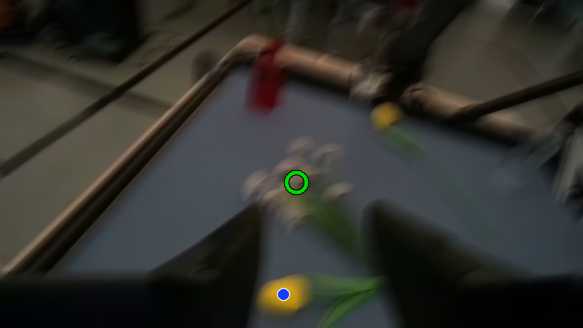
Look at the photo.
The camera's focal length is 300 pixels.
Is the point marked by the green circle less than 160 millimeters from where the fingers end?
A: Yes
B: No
B: No
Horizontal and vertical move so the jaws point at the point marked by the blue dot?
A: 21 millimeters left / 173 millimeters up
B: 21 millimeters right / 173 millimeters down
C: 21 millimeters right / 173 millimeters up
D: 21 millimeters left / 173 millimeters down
D: 21 millimeters left / 173 millimeters down
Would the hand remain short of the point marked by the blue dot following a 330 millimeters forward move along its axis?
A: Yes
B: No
B: No
